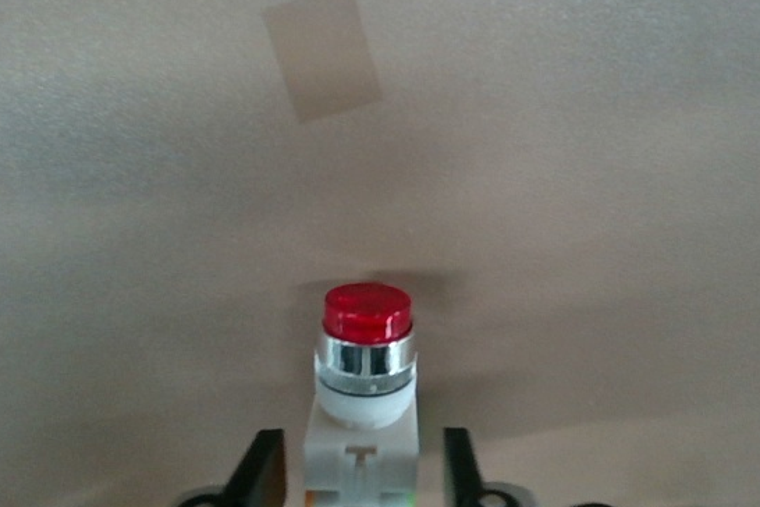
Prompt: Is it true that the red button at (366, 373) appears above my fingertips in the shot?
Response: Yes.

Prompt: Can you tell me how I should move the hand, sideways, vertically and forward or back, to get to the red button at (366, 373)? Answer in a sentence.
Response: The red button at (366, 373) is 2 millimetres to the right, 34 millimetres up and 23 millimetres back.

